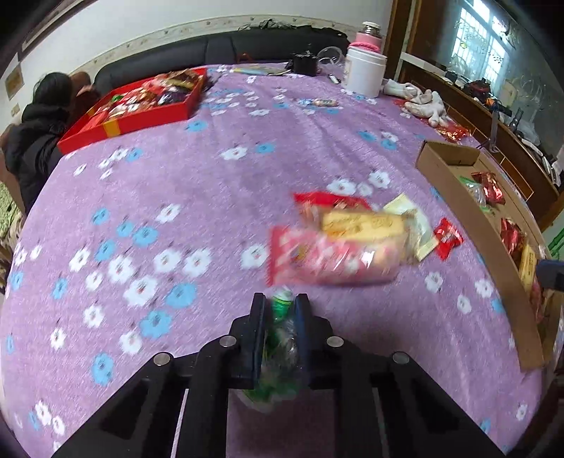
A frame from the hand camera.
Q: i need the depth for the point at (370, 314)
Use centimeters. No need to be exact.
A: 13 cm.
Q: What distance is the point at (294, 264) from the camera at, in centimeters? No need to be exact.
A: 13 cm.
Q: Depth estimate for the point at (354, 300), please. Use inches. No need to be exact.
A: 5 in.
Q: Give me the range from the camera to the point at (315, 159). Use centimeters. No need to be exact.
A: 21 cm.
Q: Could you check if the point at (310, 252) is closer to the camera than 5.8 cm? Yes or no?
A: No.
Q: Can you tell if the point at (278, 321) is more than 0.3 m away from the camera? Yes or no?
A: No.
